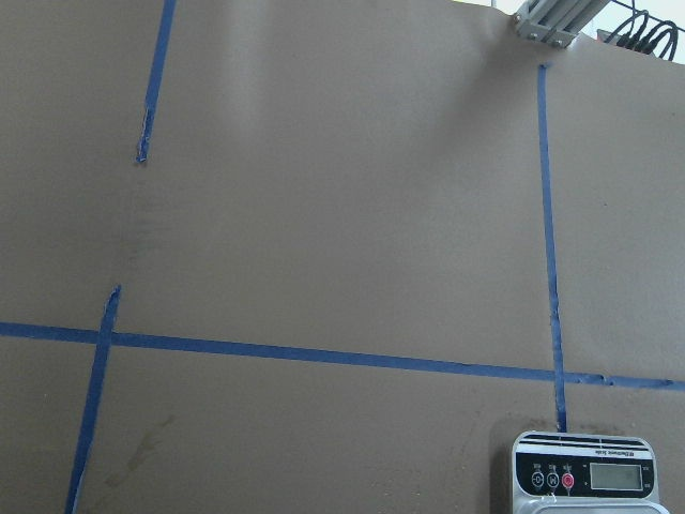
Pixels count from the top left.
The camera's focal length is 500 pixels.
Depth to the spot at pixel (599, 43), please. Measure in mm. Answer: Somewhere near 591mm.
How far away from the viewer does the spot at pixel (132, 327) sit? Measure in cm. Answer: The spot at pixel (132, 327) sits about 38.7cm away.
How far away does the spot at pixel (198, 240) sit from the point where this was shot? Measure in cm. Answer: The spot at pixel (198, 240) sits about 41.6cm away.
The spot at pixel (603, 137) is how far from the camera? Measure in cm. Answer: Its depth is about 56.0cm.
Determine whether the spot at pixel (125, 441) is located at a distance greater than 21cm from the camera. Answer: yes
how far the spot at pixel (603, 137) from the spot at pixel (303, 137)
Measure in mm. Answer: The distance is about 344mm.
